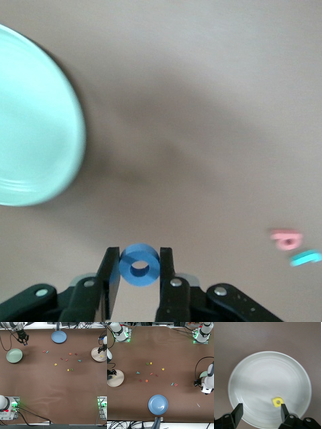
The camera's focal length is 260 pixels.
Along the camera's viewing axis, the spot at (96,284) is 5 inches out.
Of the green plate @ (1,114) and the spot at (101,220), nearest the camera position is the green plate @ (1,114).
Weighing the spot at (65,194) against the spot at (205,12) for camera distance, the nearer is the spot at (205,12).
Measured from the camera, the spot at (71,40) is 10 inches away.
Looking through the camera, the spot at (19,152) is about 12 inches away.
